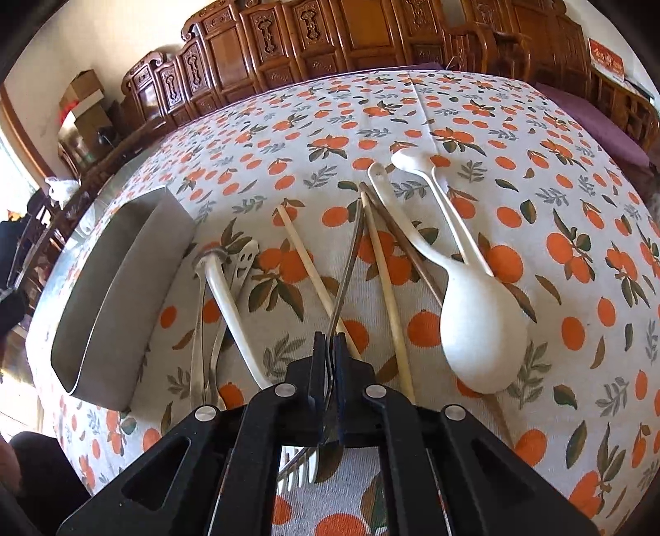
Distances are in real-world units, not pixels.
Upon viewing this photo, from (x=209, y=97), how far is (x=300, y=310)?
152.4 centimetres

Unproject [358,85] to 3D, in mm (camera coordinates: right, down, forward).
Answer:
(56, -362, 373)

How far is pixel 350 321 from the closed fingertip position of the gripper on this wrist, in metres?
0.019

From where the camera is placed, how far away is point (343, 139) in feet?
0.827

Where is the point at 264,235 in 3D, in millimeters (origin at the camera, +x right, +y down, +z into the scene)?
(-51, -34, 196)

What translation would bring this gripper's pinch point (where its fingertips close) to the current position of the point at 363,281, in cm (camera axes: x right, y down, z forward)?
(1.9, -3.4, 2.1)

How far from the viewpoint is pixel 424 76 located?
354mm

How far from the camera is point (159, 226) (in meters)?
0.180

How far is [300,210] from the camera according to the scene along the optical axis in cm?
20.1

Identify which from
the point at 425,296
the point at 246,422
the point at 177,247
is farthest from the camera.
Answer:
the point at 177,247

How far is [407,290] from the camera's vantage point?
0.140m

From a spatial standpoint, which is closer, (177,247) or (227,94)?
(177,247)

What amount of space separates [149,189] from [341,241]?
16.51 inches

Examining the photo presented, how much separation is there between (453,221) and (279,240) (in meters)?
0.124

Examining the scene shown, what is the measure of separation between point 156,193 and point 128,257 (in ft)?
0.311

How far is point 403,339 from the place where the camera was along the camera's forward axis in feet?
0.410

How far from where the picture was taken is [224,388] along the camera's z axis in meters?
0.135

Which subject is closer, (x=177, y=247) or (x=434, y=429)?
(x=434, y=429)

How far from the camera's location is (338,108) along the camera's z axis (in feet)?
1.031

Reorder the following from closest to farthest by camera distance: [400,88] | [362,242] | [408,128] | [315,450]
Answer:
1. [315,450]
2. [362,242]
3. [408,128]
4. [400,88]

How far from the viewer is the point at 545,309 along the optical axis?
0.353 feet

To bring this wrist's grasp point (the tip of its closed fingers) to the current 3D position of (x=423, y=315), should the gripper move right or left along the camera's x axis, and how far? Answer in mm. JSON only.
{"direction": "right", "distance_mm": 50}

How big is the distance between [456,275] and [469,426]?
7.4 cm

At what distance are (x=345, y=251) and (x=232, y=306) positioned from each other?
3.25 inches

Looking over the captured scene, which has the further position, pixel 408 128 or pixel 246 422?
pixel 408 128

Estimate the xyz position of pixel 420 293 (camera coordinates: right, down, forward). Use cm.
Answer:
(5.2, 0.9, 13.7)

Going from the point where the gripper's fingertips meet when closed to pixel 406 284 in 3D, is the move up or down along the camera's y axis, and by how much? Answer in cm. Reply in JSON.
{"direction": "up", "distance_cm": 3.3}
